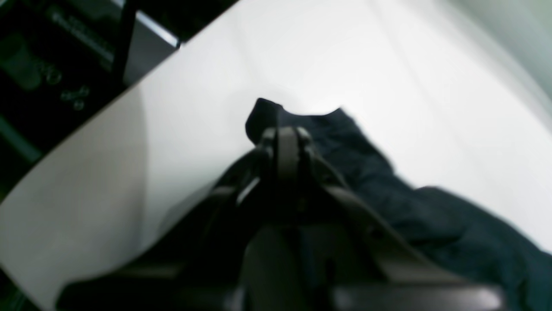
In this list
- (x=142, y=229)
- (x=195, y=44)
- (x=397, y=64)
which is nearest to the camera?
(x=142, y=229)

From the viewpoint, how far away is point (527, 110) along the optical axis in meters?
0.47

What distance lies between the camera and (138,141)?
0.24 meters

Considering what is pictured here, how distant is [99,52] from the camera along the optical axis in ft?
2.23

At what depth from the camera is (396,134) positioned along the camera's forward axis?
0.35 metres

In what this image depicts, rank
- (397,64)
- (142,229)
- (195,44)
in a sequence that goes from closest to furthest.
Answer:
1. (142,229)
2. (195,44)
3. (397,64)

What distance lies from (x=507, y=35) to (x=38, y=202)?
854 mm

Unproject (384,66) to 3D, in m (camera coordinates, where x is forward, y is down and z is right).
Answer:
(0.397, -0.155, 0.176)

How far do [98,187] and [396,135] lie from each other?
0.37 m

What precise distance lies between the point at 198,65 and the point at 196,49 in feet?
0.08

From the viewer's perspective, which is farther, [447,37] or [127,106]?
[447,37]

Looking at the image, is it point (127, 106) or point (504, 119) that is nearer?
point (127, 106)

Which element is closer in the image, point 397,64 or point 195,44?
point 195,44

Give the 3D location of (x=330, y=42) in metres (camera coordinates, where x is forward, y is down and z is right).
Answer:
(0.381, -0.188, 0.081)

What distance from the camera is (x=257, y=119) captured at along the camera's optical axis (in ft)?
0.94

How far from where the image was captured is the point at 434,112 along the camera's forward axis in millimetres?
387

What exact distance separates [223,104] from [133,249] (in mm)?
178

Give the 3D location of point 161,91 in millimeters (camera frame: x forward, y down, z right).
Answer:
(270, -76, -138)

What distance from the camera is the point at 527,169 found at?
401mm

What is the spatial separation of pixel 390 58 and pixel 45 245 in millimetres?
512

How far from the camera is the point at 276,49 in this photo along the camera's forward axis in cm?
34.4

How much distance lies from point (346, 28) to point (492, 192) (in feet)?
1.16

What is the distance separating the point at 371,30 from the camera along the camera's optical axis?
1.392ft
